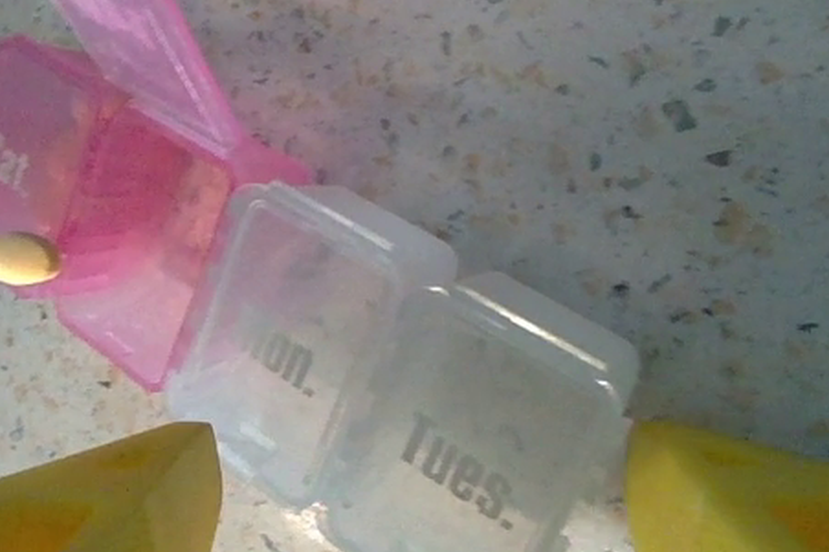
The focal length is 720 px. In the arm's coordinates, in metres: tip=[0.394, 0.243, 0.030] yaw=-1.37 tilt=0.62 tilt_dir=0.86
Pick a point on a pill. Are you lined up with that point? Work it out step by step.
Pill: pixel (13, 257)
Spot straight below the gripper: (420, 457)
Offset right in the picture ≈ -0.064 m
Offset up in the picture ≈ 0.025 m
Picture right, in the arm's axes = (cos(yaw), sin(yaw)) = (cos(-1.37), sin(-1.37)) = (0.199, -0.980)
Picture up, in the arm's axes = (-sin(yaw), cos(yaw)) = (0.980, 0.199)
Move = offset right * picture right + offset up * picture up = -0.064 * (0.199, -0.980) + 0.025 * (0.980, 0.199) = (0.012, 0.068) m
New position = tip + move = (0.394, 0.243) + (0.012, 0.068) = (0.406, 0.311) m
Distance to move = sqrt(0.012^2 + 0.068^2) = 0.069 m
Lined up (within 0.02 m)? 0.069 >= 0.02, so no
